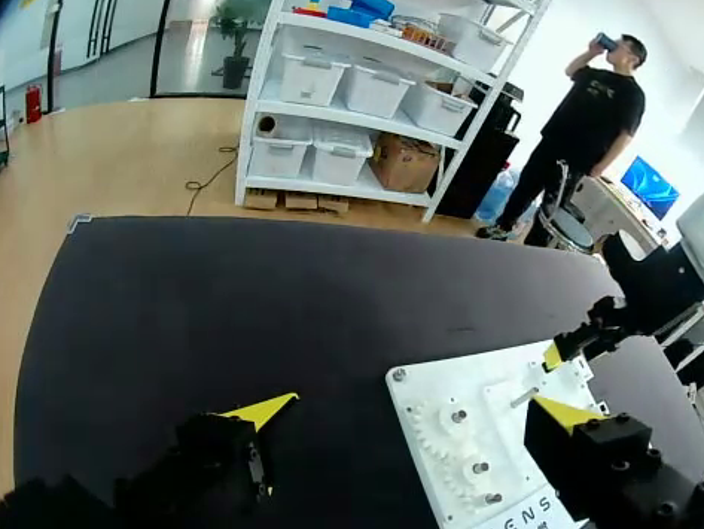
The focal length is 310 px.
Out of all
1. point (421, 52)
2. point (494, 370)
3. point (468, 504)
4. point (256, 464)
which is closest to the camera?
point (256, 464)

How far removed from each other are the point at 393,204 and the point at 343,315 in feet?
5.142

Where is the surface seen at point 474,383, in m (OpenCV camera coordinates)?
(0.129, 0.130, 0.304)

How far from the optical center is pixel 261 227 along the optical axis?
39.6cm

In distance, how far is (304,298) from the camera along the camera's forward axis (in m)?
0.337

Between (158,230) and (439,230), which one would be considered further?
(439,230)

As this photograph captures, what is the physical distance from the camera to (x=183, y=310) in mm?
282

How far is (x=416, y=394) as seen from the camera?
0.283 metres

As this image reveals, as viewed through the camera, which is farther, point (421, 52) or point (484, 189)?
point (484, 189)

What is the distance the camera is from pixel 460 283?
1.421ft

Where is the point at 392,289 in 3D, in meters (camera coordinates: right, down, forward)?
(0.049, 0.031, 0.385)

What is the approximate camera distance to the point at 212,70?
2221mm

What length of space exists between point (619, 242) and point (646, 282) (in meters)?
0.054

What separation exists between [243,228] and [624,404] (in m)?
0.650

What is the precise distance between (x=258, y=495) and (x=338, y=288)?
29.3cm

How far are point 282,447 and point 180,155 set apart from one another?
188.4 cm

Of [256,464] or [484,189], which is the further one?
[484,189]

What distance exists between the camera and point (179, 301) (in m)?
0.286

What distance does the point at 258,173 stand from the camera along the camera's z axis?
1440 mm

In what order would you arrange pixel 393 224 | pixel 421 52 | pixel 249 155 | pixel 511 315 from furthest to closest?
pixel 393 224
pixel 249 155
pixel 421 52
pixel 511 315

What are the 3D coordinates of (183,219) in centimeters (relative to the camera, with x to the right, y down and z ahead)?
(-22.1, -5.9, 36.4)

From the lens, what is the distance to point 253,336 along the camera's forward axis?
0.288 metres

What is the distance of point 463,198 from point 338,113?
969mm
